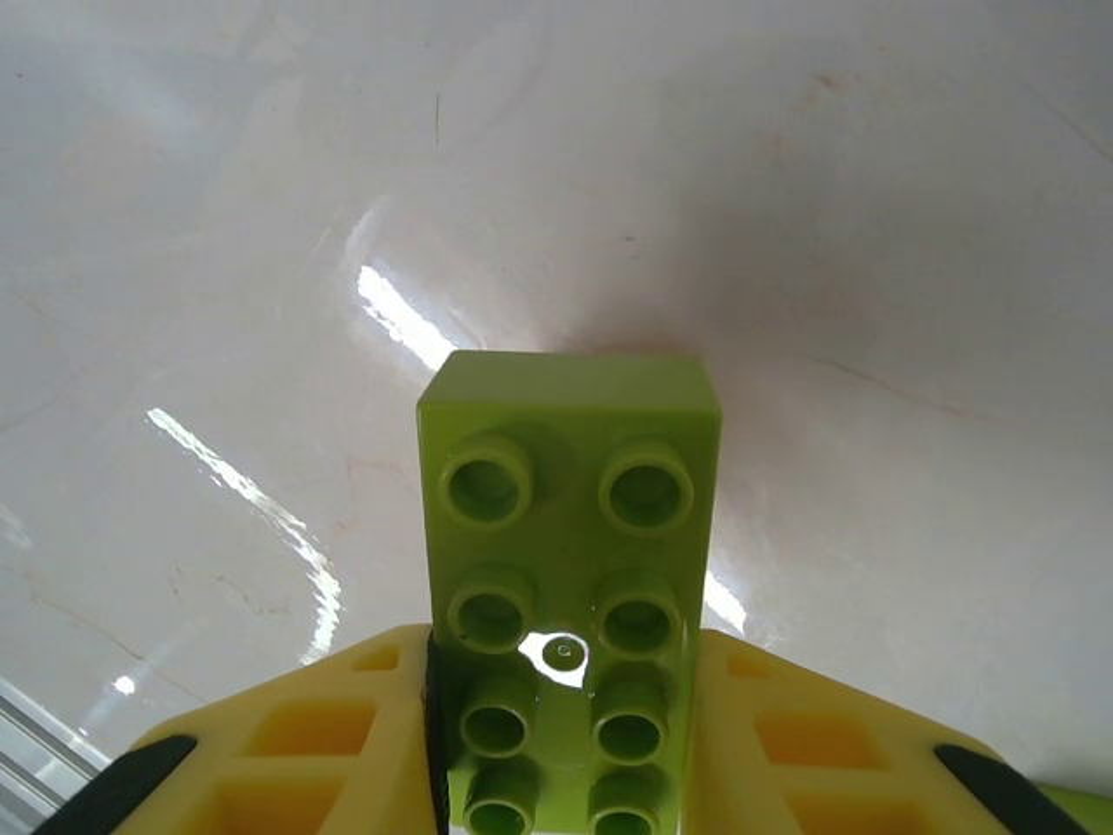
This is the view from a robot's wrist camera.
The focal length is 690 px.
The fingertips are 5 centimeters off the work surface.
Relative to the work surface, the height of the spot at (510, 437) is 6 centimeters.
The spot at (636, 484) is 6 centimeters above the work surface.
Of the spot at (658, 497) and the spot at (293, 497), the spot at (293, 497) is lower.
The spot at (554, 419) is 6 centimeters above the work surface.
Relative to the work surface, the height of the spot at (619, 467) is 6 centimeters.
